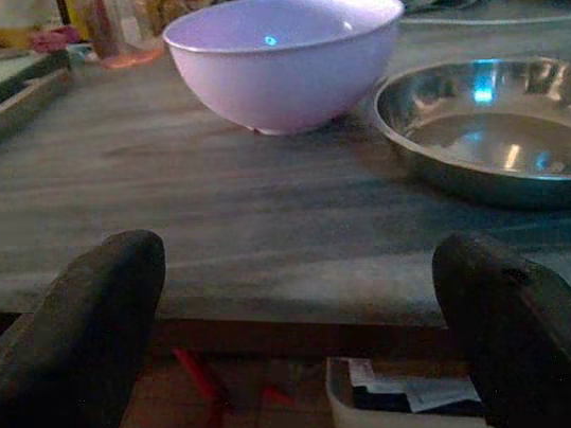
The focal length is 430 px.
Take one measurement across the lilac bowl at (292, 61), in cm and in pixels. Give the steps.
Real size: about 11.4 cm
Opposite edges: (184, 80), (393, 45)
Size in the image = sqrt((393 - 184)^2 + (80 - 45)^2) = 212 px
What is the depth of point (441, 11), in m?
0.46
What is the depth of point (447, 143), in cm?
22.3
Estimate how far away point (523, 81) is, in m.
0.24
